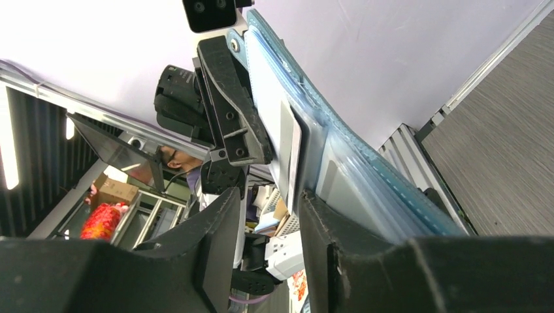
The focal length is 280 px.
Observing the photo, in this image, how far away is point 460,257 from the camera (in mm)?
33

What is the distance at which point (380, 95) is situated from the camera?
64.3 centimetres

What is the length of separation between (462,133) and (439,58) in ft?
0.60

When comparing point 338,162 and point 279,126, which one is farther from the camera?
point 279,126

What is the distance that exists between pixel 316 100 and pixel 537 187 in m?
0.41

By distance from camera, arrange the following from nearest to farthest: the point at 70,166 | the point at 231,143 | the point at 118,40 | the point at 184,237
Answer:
the point at 184,237, the point at 231,143, the point at 118,40, the point at 70,166

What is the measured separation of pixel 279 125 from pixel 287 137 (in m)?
0.01

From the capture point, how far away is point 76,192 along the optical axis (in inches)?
159.37

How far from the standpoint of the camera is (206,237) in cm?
8.1

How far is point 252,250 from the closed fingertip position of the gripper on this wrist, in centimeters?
39.7

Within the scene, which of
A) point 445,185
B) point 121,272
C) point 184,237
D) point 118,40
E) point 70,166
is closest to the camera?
point 121,272

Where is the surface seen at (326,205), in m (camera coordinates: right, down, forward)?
(0.022, 0.019, 0.117)

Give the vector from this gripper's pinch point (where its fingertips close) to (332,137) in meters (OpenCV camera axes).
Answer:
(0.025, -0.027, -0.043)

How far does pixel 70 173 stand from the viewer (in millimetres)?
3867

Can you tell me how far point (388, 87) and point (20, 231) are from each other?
4.38 m

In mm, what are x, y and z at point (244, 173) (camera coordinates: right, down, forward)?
(-36, 17, 349)

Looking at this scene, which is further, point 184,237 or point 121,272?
point 184,237

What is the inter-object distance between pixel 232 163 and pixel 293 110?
113mm

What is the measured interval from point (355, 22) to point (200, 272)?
1.938ft

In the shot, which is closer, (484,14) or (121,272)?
(121,272)

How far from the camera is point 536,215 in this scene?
1.151ft

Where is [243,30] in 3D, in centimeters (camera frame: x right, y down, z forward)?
(-2.6, -11.1, 24.1)

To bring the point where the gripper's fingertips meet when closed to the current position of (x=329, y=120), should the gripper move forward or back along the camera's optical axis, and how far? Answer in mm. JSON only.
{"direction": "back", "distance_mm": 42}

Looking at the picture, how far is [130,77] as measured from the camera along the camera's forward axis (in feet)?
2.09

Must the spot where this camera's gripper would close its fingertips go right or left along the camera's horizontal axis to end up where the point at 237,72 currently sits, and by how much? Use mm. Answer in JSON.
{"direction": "left", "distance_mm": 23}

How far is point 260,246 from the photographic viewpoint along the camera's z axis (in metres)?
0.52

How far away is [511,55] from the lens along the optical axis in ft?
1.54
